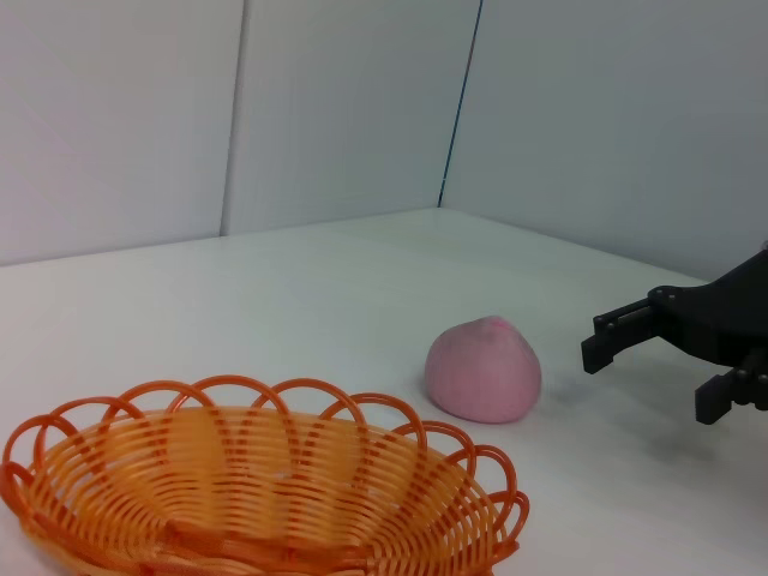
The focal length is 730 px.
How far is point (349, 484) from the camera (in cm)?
29.6
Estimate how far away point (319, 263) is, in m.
0.614
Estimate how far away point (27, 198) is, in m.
0.486
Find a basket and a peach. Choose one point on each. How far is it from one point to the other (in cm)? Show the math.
Basket: pixel (258, 499), depth ≈ 28.3 cm
Peach: pixel (483, 371), depth ≈ 37.9 cm
Difference across the image ≈ 10.8 cm
Depth difference = 37.9 - 28.3 = 9.6 cm
Total distance = sqrt(difference across the image^2 + depth difference^2) = sqrt(10.8^2 + 9.6^2) = 14.4 cm
